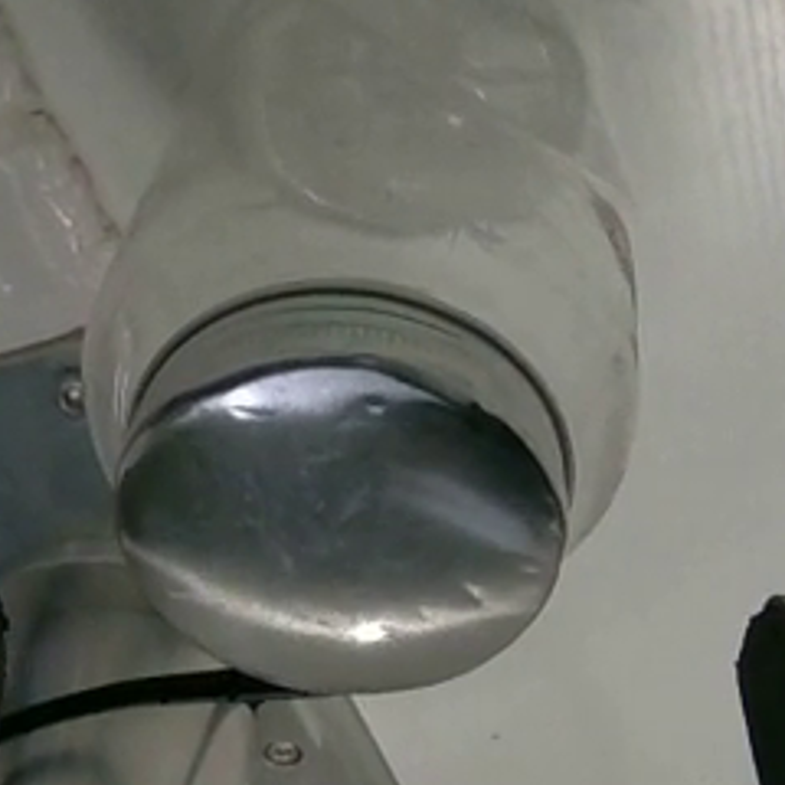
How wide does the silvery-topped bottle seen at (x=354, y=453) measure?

About 0.072 m

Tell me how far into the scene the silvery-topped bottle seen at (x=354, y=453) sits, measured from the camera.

About 0.138 m

